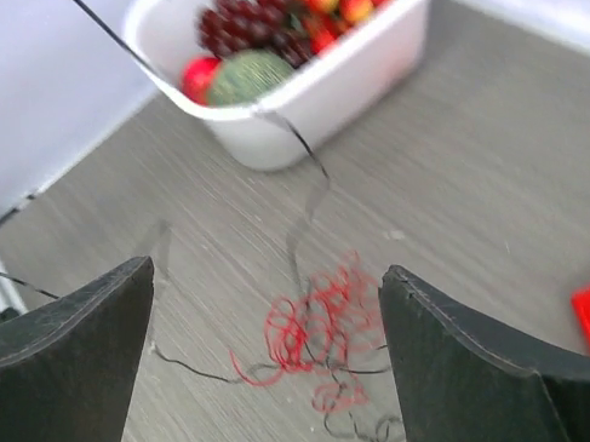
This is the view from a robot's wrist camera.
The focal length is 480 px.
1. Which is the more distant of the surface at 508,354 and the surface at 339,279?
The surface at 339,279 is deeper.
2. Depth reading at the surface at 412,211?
Its depth is about 0.527 m.
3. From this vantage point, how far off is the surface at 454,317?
Estimated at 0.098 m.
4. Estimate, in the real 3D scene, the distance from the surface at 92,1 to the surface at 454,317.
That's roughly 0.699 m.
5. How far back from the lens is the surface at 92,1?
Depth: 0.634 m.
